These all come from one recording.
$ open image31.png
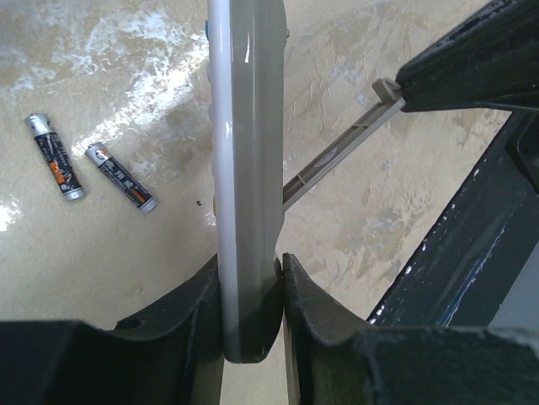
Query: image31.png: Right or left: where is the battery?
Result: Left
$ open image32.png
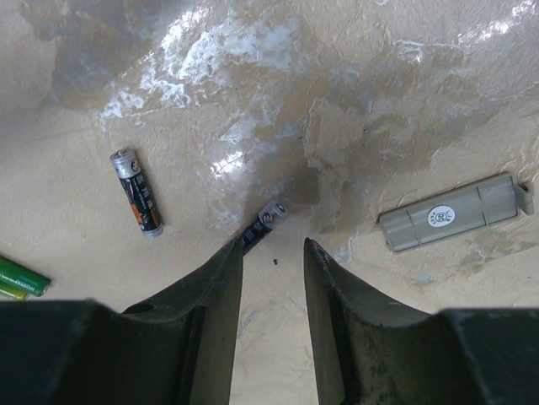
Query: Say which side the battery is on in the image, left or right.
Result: Left
